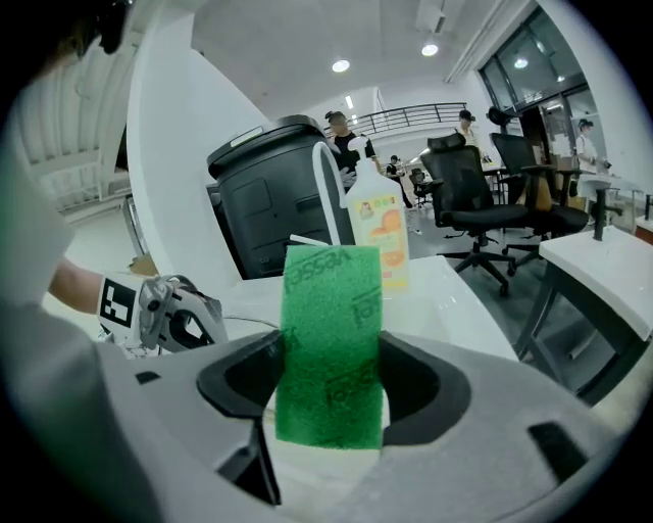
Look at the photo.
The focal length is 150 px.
Measure how far the dark bin at [273, 195] and the surface at [236, 139] are from each other. Round it.
Approximately 0.25 m.
Find the distance between the surface at [275, 140] and the surface at [446, 301]. Round it.
Approximately 0.68 m.
Estimate depth: the dark bin at [273, 195]. Round it.
Approximately 0.54 m.
Give me the depth of the surface at [446, 301]. Round it.
Approximately 0.22 m.
Is the surface at [275, 140] further away from the camera than the surface at [256, 364]? Return a boolean.
True
The surface at [463, 320] closer than the surface at [236, 139]? Return a boolean.
True
